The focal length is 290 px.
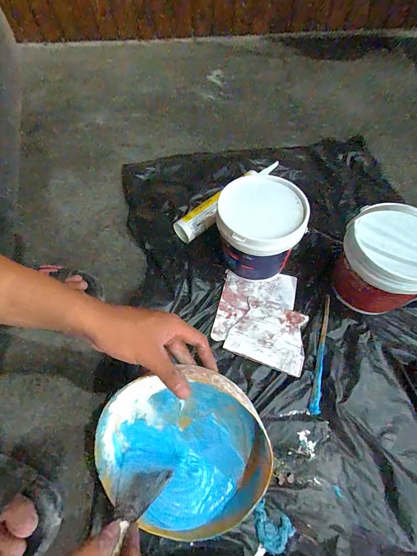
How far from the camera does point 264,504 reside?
14.57 inches

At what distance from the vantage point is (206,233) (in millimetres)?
577

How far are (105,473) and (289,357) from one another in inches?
11.69

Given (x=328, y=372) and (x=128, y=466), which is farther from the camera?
(x=328, y=372)

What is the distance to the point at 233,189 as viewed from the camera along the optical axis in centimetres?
48.6

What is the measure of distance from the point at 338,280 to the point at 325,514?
1.100 feet

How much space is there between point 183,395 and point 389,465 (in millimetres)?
302

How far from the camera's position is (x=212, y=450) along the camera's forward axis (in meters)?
0.365

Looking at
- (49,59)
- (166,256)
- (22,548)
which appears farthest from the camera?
(49,59)

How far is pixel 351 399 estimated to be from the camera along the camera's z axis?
1.387 ft

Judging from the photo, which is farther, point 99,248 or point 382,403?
point 99,248

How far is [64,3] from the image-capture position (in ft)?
3.161

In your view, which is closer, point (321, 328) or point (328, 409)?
point (328, 409)

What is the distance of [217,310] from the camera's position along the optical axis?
512mm

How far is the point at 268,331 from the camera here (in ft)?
1.586

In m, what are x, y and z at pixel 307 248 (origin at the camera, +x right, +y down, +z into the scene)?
(0.189, -0.056, 0.551)

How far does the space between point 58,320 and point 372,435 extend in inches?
16.91

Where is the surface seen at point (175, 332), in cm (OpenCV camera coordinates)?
(-3.8, 6.3, 33.2)

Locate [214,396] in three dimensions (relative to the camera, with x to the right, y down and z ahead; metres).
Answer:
(0.008, 0.147, 0.361)

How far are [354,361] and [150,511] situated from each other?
0.349m

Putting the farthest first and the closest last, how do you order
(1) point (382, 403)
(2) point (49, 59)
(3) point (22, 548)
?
(2) point (49, 59), (1) point (382, 403), (3) point (22, 548)

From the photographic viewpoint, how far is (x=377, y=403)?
16.60 inches

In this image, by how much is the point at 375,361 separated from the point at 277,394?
164mm
